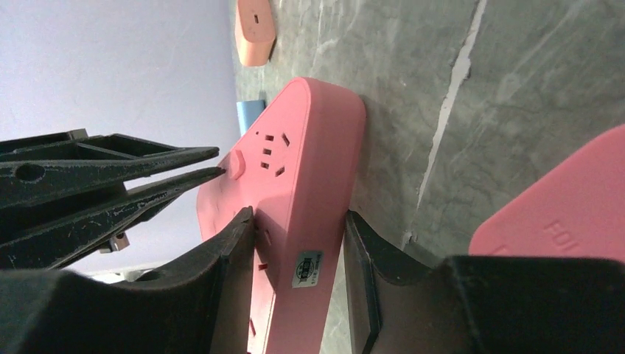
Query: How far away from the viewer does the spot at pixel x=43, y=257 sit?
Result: Roughly 143mm from the viewpoint.
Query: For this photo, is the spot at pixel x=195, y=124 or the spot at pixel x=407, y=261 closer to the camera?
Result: It looks like the spot at pixel x=407, y=261 is nearer.
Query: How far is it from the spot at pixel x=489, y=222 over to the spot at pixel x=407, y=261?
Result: The distance is about 24mm.
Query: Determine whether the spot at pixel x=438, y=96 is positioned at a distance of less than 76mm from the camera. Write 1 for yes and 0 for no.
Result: 0
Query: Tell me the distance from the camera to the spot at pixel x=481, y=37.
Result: 82mm.
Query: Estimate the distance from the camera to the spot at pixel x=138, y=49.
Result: It's 517mm away.
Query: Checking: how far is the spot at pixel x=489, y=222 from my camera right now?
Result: 69mm, roughly.
